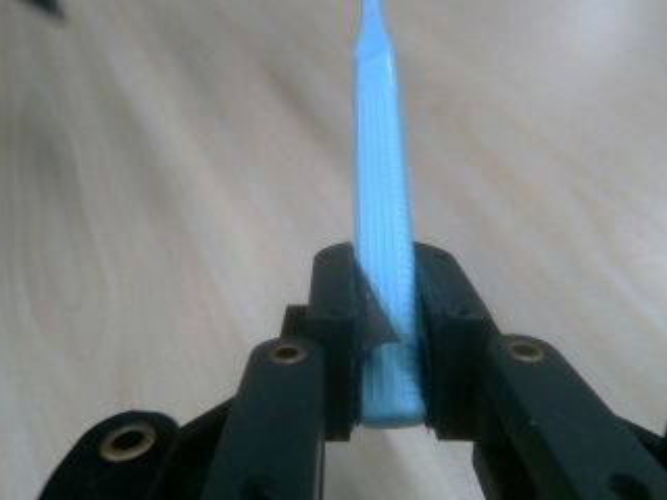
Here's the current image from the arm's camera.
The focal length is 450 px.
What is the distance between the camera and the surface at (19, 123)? 0.229m
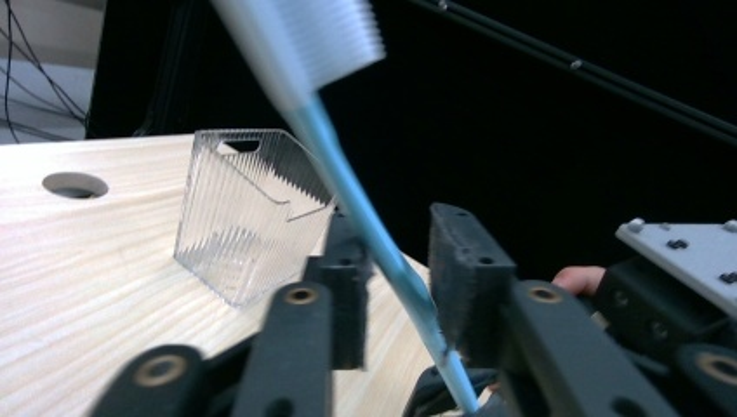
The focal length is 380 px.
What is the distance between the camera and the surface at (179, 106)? 1.319m
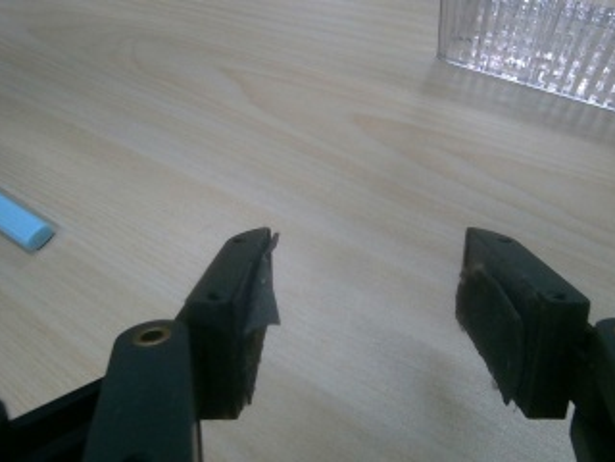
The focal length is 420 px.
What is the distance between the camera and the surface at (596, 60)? 0.166m
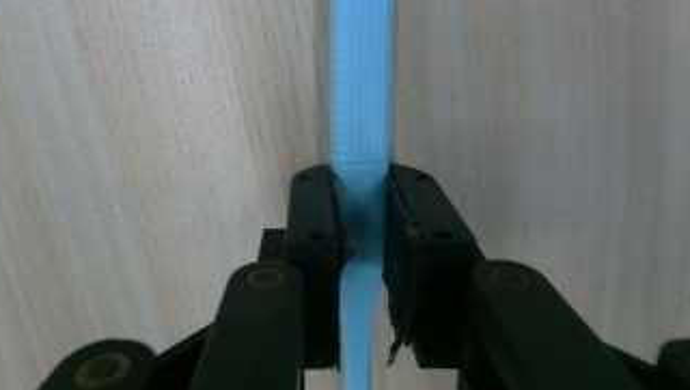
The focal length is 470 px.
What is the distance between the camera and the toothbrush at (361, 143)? 0.089m
